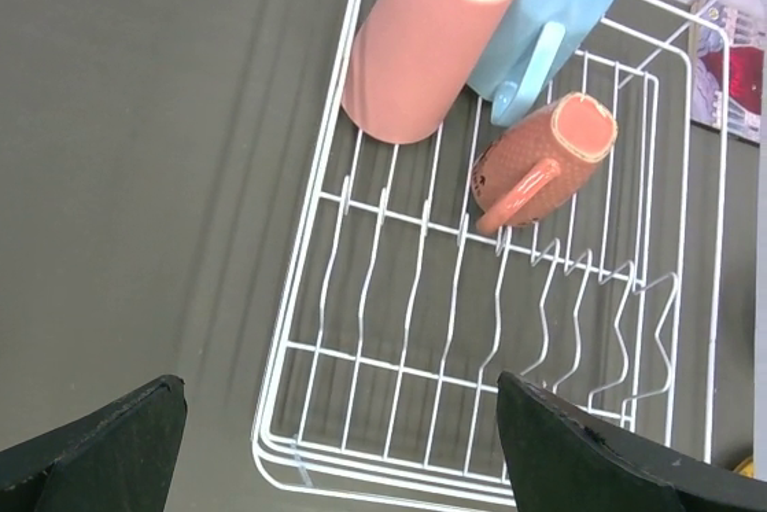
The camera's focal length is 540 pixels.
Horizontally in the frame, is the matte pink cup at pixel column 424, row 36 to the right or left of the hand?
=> Right
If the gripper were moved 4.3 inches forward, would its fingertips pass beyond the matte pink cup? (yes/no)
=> No
